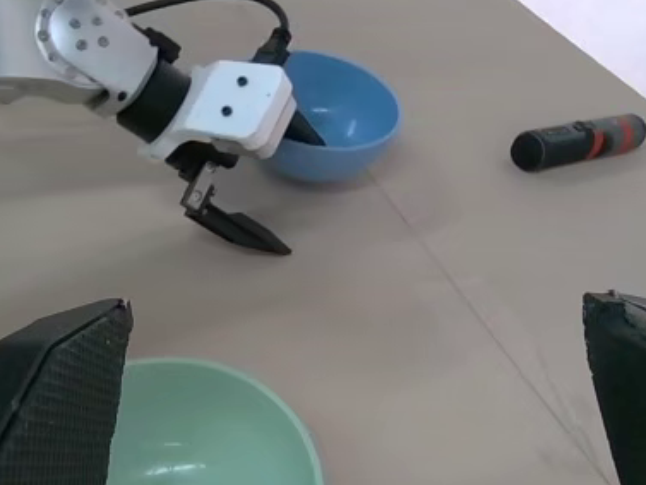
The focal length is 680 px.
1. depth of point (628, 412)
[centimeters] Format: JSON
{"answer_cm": 8.9}
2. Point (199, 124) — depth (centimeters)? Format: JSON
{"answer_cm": 36.7}
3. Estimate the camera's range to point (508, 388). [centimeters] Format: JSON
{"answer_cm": 40.9}
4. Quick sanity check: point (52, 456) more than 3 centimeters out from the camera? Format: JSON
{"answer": true}
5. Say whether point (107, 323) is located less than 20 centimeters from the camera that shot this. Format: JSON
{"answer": true}
